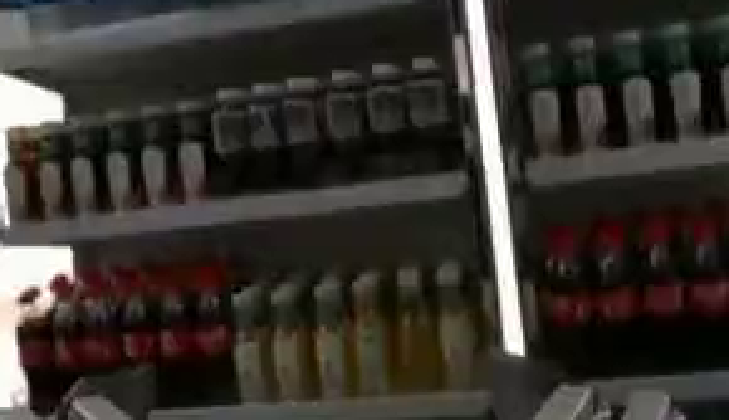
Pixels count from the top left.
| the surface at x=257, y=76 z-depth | 177.3 centimeters. |
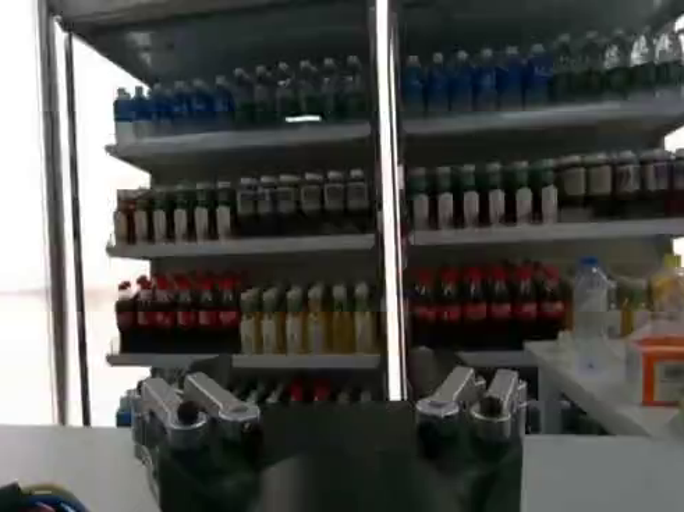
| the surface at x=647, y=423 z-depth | 68.0 centimeters. |
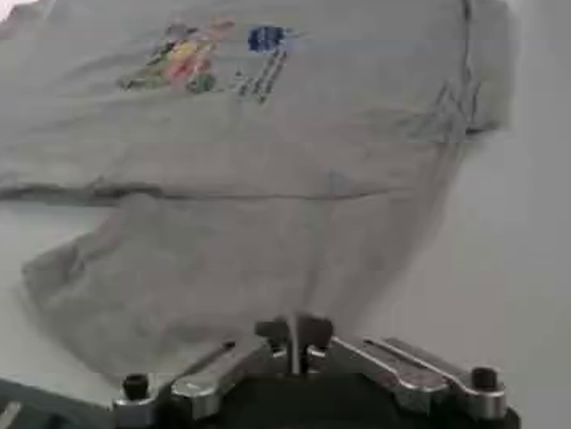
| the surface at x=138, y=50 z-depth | 54.0 centimeters. |
